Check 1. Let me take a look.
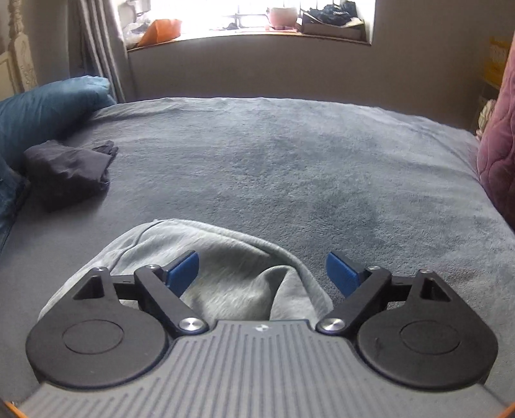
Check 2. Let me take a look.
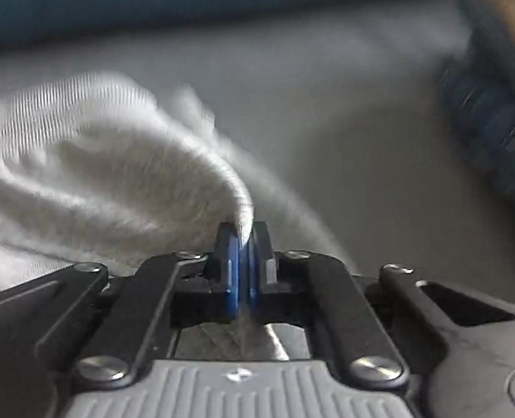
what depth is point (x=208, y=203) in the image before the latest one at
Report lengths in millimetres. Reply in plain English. Roughly 308 millimeters from the viewpoint.
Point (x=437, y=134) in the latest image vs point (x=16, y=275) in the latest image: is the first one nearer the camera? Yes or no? No
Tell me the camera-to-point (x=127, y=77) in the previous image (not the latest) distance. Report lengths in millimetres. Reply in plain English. 1190 millimeters, roughly.
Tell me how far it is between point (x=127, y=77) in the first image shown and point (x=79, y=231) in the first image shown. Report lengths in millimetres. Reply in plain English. approx 1369 millimeters
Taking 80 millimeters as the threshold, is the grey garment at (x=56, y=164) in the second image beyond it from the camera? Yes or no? Yes
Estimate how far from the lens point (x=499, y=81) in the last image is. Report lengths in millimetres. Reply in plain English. Maybe 264 millimeters.
